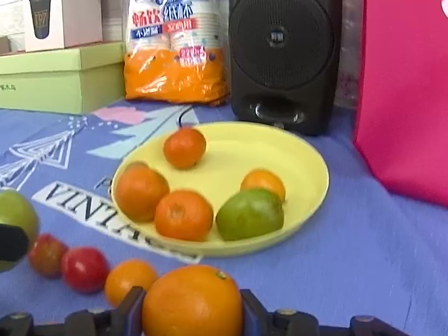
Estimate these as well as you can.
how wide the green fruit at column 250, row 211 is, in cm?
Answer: 3.2 cm
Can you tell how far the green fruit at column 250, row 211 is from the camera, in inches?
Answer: 9.1 in
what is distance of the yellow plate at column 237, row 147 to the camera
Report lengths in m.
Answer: 0.360 m
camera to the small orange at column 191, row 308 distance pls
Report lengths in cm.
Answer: 11.4 cm
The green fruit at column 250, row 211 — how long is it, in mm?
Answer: 46 mm
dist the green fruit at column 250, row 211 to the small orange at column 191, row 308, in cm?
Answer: 12.8 cm
